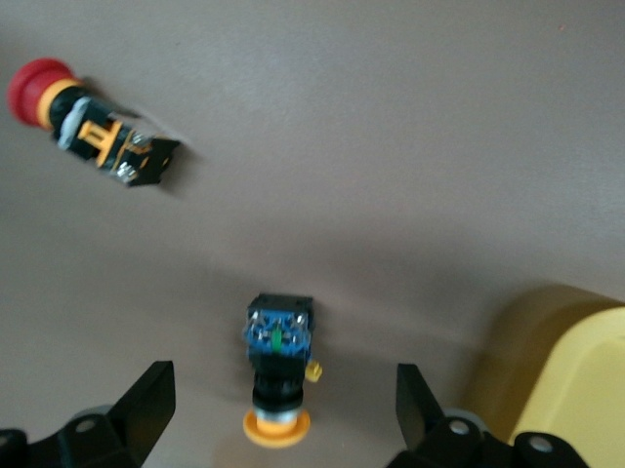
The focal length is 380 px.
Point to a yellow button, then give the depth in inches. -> (x=278, y=375), 8 inches
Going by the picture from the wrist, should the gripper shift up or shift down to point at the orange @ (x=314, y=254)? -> not in the image
